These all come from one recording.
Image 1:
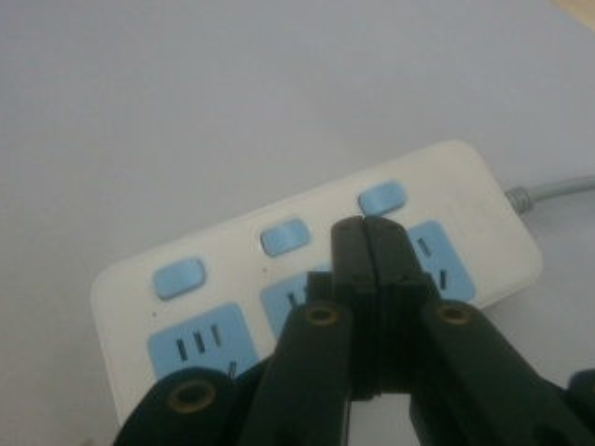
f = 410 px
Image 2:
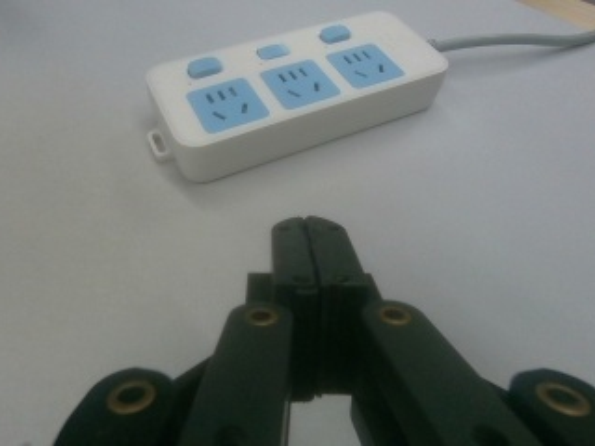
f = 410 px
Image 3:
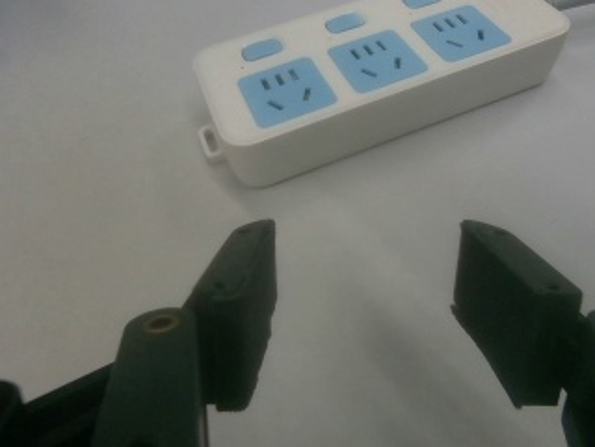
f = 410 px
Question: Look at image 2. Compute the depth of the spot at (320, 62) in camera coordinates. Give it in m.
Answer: 0.232

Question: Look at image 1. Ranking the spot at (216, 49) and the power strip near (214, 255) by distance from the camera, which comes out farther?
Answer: spot at (216, 49)

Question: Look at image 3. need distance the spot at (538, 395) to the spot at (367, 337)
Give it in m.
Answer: 0.075

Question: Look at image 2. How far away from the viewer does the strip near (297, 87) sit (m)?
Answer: 0.218

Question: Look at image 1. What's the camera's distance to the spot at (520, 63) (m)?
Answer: 0.231

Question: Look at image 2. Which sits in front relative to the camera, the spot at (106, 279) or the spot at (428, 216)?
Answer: spot at (106, 279)

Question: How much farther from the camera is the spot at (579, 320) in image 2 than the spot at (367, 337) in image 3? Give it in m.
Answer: 0.050

